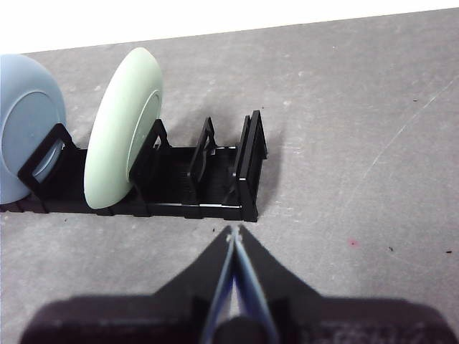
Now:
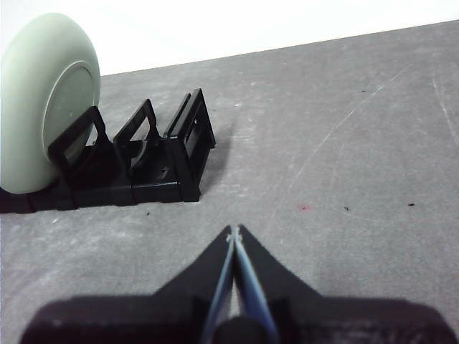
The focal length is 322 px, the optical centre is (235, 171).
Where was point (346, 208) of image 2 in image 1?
[391, 249]
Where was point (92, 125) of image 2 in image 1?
[157, 136]
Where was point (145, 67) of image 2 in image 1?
[186, 33]
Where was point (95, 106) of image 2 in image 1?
[159, 119]
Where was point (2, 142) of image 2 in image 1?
[99, 184]
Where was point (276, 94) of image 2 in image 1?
[325, 92]
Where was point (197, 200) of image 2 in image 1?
[255, 220]
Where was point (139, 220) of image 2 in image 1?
[206, 236]
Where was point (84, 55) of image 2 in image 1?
[156, 84]
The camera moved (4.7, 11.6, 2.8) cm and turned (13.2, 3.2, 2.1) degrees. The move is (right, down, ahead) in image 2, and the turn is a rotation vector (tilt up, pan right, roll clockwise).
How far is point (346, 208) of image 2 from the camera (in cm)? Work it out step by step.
Same point in image 1: (391, 249)
Lens distortion: small
Corrected for the turn = (391, 249) rotated by (-13.2, -3.2, -2.1) degrees = (386, 324)
Shift in y = 324 − 208 = 116 px
Pixels from centre = 324 − 171 = 153 px
Depth = (focal length × move down − pixels from centre × move ahead) ÷ shift = (322 × 11.6 − 153 × 2.8) ÷ 116 = (3735.2 − 428.4) ÷ 116 = 3306.8 ÷ 116 = 28.5 cm
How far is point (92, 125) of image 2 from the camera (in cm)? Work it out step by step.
Same point in image 1: (157, 136)
Lens distortion: small
Corrected for the turn = (157, 136) rotated by (-13.2, -3.2, -2.1) degrees = (137, 214)
Shift in y = 214 − 125 = 89 px
Pixels from centre = 214 − 171 = 43 px
Depth = (focal length × move down − pixels from centre × move ahead) ÷ shift = (322 × 11.6 − 43 × 2.8) ÷ 89 = (3735.2 − 120.4) ÷ 89 = 3614.8 ÷ 89 = 40.6 cm
